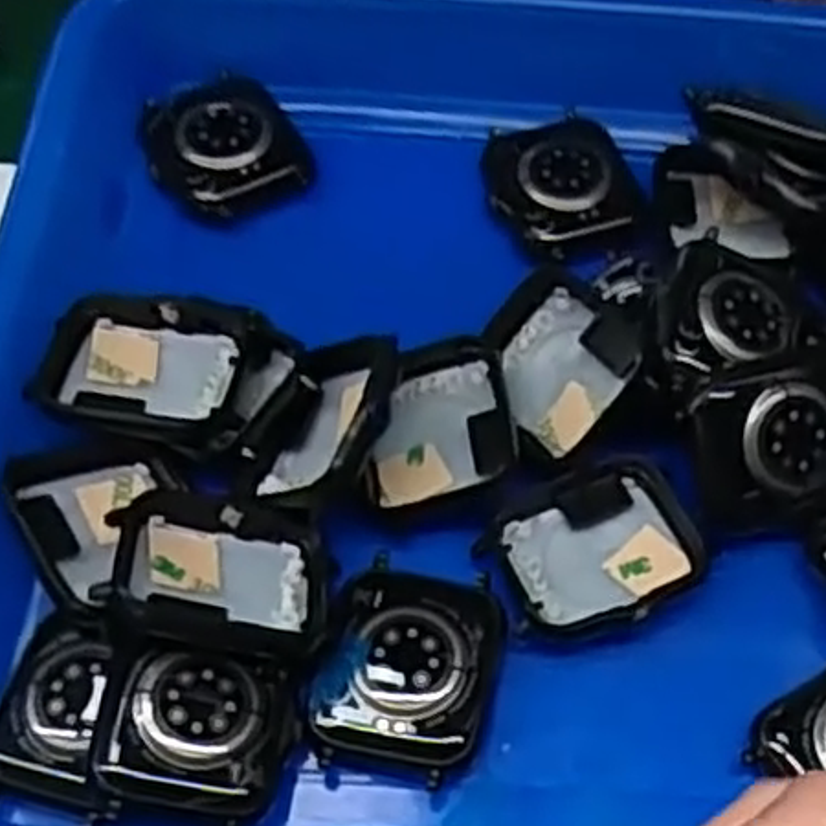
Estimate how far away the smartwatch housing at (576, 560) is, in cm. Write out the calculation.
Endpoints: (508, 607), (676, 499)
True size ≈ 4.4 cm
Size in pixels = √((676 − 508)² + (607 − 499)²) = 200 px
Focal length ≈ 1230 px
Depth = focal length × true size ÷ size in pixels = 1230 × 4.4 ÷ 200 = 27.1 cm
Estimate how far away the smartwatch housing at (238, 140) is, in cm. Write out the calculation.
Endpoints: (151, 178), (289, 117)
True size ≈ 3.9 cm
Size in pixels = √((289 − 151)² + (178 − 117)²) = 151 px
Depth = focal length × true size ÷ size in pixels = 1230 × 3.9 ÷ 151 = 31.8 cm
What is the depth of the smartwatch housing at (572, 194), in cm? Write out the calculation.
Endpoints: (489, 209), (625, 159)
True size ≈ 3.8 cm
Size in pixels = √((625 − 489)² + (209 − 159)²) = 145 px
Depth = focal length × true size ÷ size in pixels = 1230 × 3.8 ÷ 145 = 32.2 cm
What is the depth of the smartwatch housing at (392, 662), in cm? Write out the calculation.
Endpoints: (430, 577), (383, 766)
True size ≈ 4.0 cm
Size in pixels = √((430 − 383)² + (766 − 577)²) = 195 px
Depth = focal length × true size ÷ size in pixels = 1230 × 4.0 ÷ 195 = 25.2 cm
